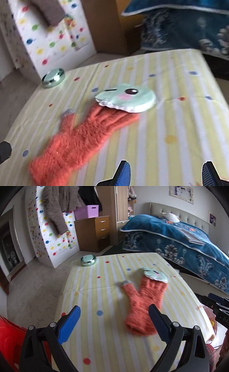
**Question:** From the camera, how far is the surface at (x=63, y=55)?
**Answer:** 1.56 metres.

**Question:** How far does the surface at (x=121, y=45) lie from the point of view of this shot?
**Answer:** 1.49 metres.

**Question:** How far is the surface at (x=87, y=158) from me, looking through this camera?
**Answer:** 0.23 metres.

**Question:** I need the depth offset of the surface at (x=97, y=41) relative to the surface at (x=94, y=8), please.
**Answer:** 0.23 metres.

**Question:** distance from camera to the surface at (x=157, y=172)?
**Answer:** 0.19 metres.

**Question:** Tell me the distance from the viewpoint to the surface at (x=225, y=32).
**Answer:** 0.40 metres.

